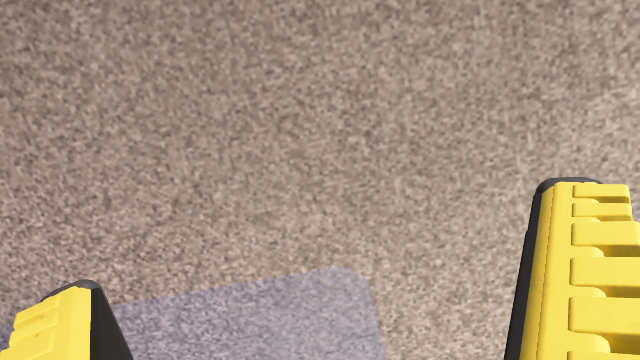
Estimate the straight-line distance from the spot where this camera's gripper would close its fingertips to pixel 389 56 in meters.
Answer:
1.016

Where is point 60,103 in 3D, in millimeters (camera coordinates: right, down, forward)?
(-550, -162, 1151)

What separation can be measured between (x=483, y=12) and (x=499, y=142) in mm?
275

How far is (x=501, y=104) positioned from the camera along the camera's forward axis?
113.7cm

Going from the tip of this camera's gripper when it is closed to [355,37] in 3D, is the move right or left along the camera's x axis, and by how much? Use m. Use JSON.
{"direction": "right", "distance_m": 0.071}

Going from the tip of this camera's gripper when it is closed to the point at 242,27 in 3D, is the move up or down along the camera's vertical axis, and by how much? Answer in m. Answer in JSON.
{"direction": "up", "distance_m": 0.331}

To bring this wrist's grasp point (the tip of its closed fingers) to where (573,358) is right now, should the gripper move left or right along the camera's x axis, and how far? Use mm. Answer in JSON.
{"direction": "right", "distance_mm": 34}

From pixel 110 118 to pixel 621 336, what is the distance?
3.939 feet

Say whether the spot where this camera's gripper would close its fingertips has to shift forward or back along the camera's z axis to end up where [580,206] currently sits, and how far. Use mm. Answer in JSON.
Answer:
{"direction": "back", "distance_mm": 29}

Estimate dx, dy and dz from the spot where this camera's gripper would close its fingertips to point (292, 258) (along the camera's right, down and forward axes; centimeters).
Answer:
(-6.5, 15.9, 113.9)

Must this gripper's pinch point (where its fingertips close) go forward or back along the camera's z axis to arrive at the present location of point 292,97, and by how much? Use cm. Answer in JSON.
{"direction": "forward", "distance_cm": 100.1}

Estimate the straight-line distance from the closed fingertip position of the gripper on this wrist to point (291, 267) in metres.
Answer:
1.164

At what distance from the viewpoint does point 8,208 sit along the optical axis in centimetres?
124.1

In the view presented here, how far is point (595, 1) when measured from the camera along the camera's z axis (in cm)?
106.1

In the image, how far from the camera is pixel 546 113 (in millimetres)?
1143

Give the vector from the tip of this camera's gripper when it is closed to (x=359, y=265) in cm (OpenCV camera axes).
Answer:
(9.3, 17.6, 114.3)

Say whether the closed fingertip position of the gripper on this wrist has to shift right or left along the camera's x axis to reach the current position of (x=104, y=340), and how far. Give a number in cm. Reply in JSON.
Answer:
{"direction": "left", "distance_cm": 4.6}

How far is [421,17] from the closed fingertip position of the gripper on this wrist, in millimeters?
1021

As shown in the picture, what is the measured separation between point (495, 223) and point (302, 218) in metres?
0.440

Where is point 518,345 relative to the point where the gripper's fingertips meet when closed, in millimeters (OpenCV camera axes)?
(30, 0, -57)
